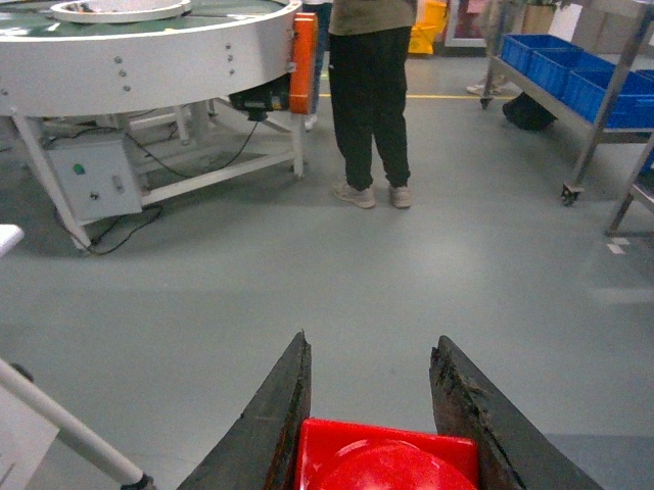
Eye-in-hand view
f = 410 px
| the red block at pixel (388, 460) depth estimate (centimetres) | 6.5 |
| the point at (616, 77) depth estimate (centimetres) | 172.9 |
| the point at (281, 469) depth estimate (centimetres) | 6.8 |
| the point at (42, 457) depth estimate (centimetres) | 74.0 |
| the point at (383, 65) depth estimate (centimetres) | 163.5 |
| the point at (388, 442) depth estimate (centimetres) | 6.9 |
